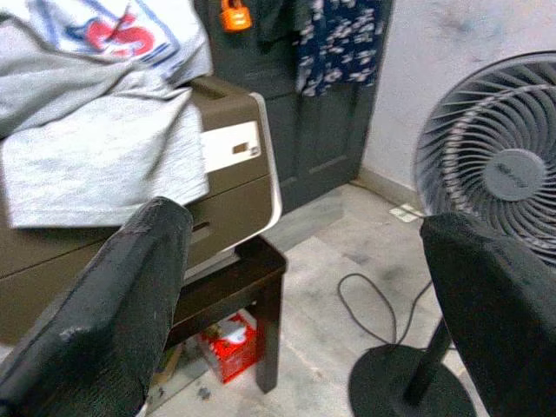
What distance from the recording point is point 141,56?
1.514ft

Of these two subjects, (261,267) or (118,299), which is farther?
(261,267)

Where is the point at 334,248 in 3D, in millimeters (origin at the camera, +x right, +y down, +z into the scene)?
(210, 146, 1299)

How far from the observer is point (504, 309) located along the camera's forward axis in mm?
67

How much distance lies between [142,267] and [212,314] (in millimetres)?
538

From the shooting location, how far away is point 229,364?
0.859 metres

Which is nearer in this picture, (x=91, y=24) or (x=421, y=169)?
(x=91, y=24)

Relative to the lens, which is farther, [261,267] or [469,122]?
[261,267]

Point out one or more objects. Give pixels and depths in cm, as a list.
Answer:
- brown box (226, 175): 47.4 cm

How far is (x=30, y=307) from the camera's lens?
1.176 ft

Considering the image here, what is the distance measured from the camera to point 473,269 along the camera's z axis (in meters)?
0.076

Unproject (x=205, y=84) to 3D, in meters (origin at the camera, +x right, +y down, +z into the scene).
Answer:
(-0.111, -0.190, 0.541)

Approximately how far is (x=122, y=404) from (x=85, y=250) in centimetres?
35.9

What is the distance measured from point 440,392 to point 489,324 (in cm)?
96.5

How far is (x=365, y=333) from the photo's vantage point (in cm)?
101.5

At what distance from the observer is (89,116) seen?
1.162 ft

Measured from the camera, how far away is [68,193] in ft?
1.080

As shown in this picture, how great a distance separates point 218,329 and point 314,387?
282 mm
